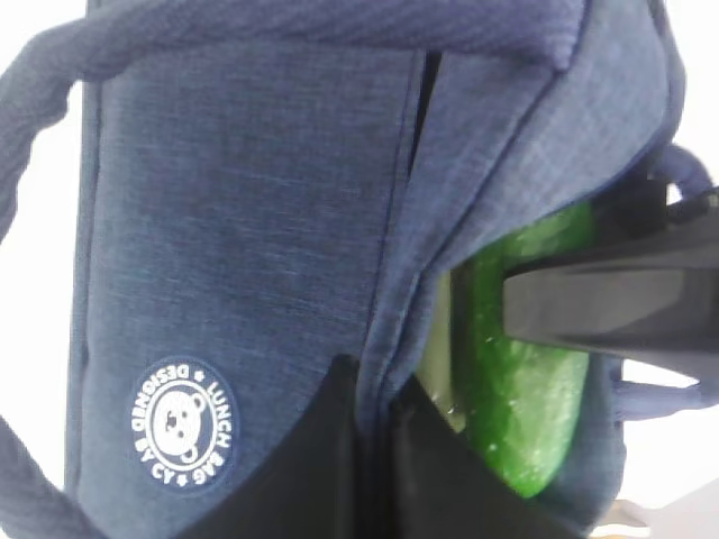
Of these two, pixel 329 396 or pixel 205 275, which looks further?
pixel 205 275

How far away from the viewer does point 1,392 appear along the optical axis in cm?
20.7

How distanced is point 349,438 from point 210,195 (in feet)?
0.260

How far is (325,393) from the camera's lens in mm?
102

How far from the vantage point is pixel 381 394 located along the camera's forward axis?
9.8 centimetres

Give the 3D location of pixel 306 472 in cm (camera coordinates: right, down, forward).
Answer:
(-0.8, 3.0, 7.6)

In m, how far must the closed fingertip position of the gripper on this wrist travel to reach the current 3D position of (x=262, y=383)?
0.031

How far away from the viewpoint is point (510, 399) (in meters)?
0.127

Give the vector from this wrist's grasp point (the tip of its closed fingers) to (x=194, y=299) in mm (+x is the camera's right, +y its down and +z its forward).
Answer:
(-45, -21, 22)

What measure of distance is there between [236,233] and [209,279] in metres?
0.014

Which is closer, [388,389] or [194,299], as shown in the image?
[388,389]

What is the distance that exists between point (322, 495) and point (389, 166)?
0.245 ft

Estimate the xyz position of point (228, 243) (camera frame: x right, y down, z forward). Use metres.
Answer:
(-0.034, -0.003, 0.139)

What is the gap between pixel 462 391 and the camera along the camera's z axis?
0.128 meters

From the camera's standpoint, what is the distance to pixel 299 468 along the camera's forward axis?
0.077m

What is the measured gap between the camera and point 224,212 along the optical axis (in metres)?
0.139

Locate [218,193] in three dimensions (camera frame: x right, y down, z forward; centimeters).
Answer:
(-3.7, -1.5, 14.0)

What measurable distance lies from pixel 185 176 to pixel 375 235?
0.176ft

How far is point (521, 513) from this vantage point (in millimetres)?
66

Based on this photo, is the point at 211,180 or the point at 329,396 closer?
the point at 329,396

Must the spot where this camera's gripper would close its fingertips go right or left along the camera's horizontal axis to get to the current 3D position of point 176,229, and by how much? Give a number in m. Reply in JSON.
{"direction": "left", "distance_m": 0.051}

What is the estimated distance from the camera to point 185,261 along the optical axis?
14.3cm
